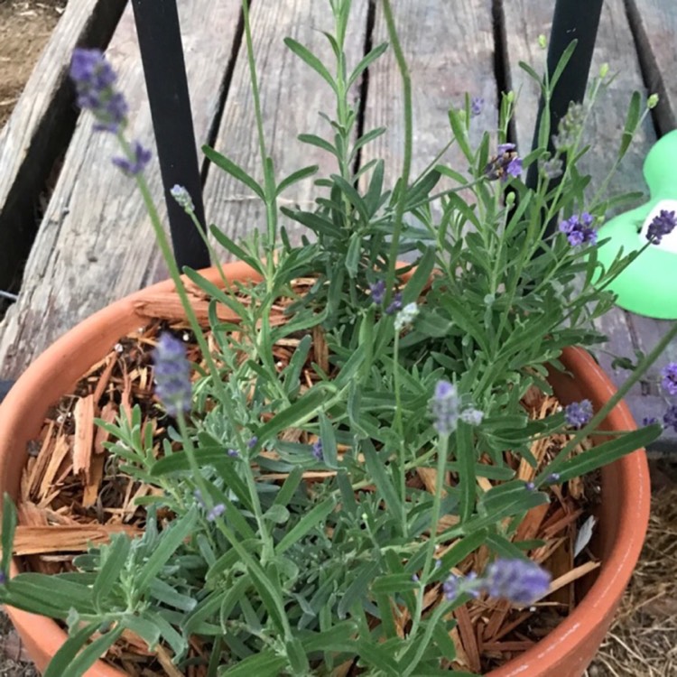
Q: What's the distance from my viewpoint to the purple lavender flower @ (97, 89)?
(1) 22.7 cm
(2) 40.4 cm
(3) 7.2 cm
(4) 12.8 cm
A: (2) 40.4 cm
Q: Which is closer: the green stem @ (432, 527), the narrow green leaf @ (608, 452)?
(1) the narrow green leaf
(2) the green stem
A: (2) the green stem
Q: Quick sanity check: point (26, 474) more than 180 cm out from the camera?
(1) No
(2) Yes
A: (1) No
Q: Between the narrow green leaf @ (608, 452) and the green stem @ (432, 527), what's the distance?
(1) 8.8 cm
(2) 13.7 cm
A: (2) 13.7 cm
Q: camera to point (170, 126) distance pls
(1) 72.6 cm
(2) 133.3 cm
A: (1) 72.6 cm
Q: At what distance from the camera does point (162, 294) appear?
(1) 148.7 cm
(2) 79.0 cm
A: (2) 79.0 cm
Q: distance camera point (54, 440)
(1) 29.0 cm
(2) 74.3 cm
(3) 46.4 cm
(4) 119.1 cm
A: (2) 74.3 cm
